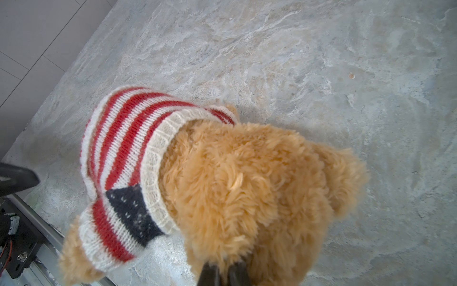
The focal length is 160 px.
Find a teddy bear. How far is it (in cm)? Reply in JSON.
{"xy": [248, 189], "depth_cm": 7.6}
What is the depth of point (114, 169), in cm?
11.0
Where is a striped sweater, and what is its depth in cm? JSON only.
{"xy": [137, 120], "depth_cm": 11.6}
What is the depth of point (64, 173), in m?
0.36
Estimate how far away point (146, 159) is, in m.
0.10
